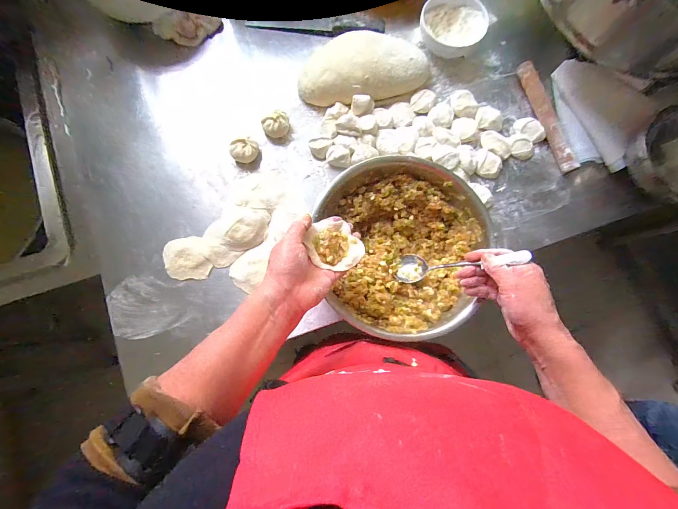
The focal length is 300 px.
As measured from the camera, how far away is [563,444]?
145 millimetres

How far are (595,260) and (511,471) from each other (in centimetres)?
171.8

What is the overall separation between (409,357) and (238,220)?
32.8 centimetres

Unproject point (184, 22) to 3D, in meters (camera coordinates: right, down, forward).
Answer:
(-0.278, -0.416, 0.541)

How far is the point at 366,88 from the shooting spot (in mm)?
515

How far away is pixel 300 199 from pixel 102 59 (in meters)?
0.444

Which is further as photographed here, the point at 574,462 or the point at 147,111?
the point at 147,111

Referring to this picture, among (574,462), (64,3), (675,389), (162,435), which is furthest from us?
(675,389)

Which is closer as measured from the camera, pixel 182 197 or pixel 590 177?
pixel 182 197

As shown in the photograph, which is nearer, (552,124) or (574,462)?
(574,462)

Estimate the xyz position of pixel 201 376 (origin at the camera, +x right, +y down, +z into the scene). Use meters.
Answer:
(-0.120, 0.106, 0.266)

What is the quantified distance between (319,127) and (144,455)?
1.621ft

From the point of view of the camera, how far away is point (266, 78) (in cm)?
56.2

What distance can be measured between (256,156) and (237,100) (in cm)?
13.1

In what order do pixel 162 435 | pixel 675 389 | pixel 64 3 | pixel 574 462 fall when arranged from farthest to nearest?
pixel 675 389 > pixel 64 3 > pixel 162 435 > pixel 574 462

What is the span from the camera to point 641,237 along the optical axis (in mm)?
1195

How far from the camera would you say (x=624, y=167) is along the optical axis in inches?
20.39

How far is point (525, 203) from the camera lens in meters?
0.524

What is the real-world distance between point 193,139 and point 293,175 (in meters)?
0.196

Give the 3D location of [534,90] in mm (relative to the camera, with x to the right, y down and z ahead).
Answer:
(351, -295, 542)

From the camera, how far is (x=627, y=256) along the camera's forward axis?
1.264 metres

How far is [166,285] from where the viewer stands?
479mm

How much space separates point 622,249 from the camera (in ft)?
4.231
